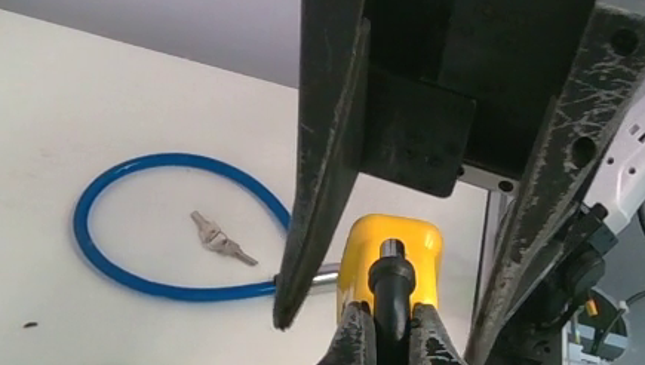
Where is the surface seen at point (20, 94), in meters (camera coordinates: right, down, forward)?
(-0.320, -0.092, 0.738)

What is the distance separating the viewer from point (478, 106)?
21.0 cm

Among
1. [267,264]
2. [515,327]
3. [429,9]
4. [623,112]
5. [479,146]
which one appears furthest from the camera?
[267,264]

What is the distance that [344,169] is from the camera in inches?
8.31

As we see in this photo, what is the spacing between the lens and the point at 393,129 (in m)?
0.230

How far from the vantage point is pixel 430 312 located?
0.133m

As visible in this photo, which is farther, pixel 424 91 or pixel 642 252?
pixel 642 252

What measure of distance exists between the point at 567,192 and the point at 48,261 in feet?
1.655

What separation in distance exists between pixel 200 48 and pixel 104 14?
12.7cm

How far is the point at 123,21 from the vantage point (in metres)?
0.877

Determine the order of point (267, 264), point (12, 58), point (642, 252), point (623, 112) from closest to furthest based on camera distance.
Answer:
1. point (623, 112)
2. point (267, 264)
3. point (642, 252)
4. point (12, 58)

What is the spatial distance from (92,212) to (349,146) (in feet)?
1.539

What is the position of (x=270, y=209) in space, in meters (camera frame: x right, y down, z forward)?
(-0.049, 0.029, 0.645)

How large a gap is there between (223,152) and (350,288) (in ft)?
1.760

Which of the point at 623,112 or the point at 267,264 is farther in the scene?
the point at 267,264

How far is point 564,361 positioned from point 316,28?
1.509ft

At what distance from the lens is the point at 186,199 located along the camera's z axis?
2.122 feet

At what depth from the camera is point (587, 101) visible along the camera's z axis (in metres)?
0.175

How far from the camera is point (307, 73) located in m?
0.196

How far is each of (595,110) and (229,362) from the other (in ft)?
1.346

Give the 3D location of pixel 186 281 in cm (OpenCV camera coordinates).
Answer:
(-11.8, 8.8, 57.4)

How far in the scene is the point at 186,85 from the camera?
2.570 ft

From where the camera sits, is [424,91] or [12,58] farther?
[12,58]
